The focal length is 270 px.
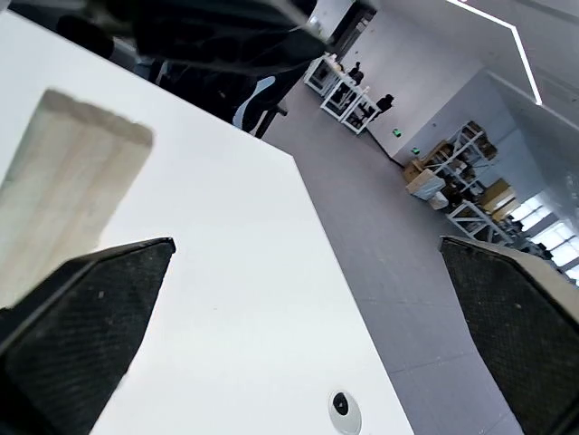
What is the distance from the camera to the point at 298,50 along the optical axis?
113 millimetres

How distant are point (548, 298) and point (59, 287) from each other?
0.100 m

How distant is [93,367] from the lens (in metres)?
0.060

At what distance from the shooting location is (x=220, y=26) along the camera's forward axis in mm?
100

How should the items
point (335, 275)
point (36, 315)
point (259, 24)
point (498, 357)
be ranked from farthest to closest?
point (335, 275)
point (259, 24)
point (498, 357)
point (36, 315)

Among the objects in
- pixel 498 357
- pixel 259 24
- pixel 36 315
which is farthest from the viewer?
pixel 259 24

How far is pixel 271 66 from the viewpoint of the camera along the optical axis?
0.117 m

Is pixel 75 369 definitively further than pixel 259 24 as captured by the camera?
No

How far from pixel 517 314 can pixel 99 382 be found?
0.319ft

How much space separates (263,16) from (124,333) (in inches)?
4.47

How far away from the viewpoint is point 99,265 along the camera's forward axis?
0.063m

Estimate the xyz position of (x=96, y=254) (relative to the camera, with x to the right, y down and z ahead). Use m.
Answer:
(-0.051, 0.006, 0.068)

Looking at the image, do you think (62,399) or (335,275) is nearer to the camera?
(62,399)

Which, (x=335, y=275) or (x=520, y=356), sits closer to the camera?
(x=520, y=356)

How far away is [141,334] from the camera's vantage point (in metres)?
0.080

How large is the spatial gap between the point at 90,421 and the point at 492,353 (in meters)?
0.097

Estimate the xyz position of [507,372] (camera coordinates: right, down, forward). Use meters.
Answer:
(0.050, 0.035, 0.066)

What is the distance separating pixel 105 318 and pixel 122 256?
0.049 ft

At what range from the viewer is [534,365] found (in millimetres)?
59

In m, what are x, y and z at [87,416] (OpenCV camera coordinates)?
(-0.046, 0.040, 0.058)

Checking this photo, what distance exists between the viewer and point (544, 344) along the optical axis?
5.7cm

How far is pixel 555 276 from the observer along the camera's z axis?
6.1 cm
